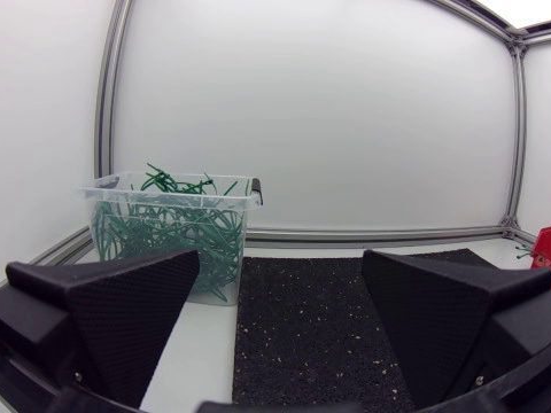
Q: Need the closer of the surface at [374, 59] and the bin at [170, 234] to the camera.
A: the bin at [170, 234]
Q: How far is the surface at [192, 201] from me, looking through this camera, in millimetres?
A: 309 millimetres
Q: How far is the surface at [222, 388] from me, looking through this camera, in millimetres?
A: 223 millimetres
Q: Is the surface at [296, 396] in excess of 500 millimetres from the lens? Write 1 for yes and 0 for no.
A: 0
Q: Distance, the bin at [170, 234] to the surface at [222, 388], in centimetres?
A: 21 centimetres
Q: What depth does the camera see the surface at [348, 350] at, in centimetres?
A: 28 centimetres
